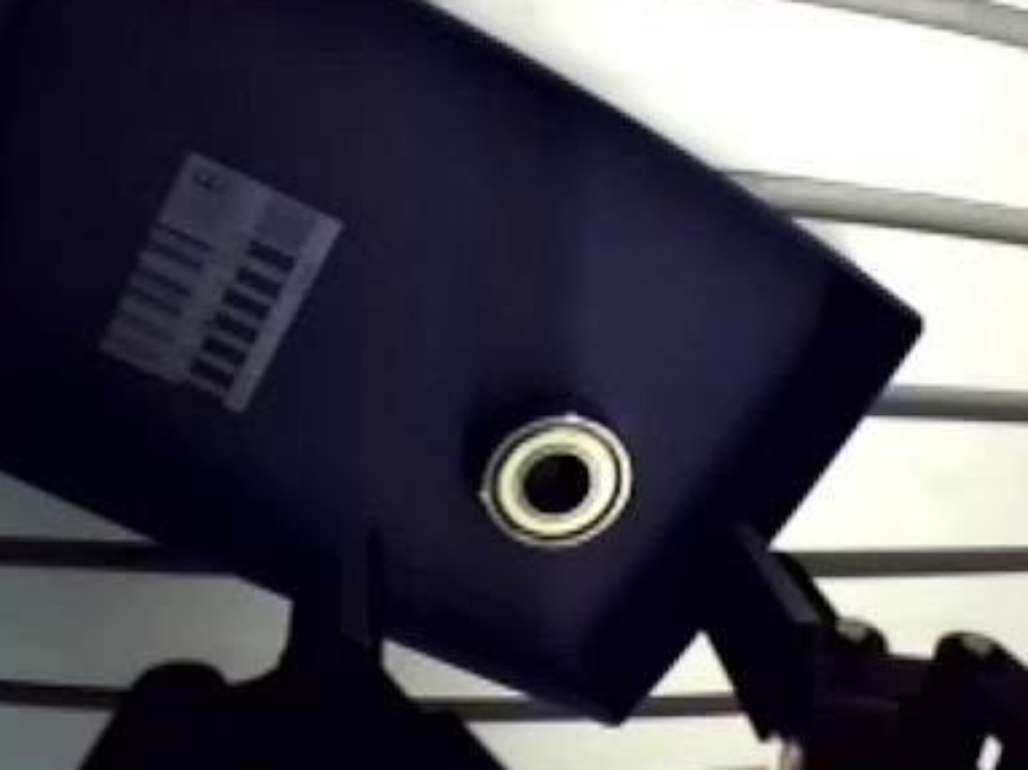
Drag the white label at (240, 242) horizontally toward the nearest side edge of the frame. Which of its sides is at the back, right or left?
right
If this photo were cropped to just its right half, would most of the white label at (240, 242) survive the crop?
no
